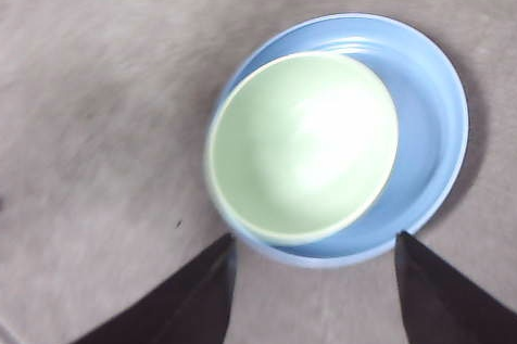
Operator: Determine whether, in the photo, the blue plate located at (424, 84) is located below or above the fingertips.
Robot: above
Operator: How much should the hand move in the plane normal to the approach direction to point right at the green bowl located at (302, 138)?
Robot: left: 0.3 inches; down: 2.8 inches
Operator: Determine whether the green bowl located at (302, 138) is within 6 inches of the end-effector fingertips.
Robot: nope
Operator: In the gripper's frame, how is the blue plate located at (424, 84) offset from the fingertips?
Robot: right: 3.3 inches; down: 1.1 inches; forward: 10.1 inches
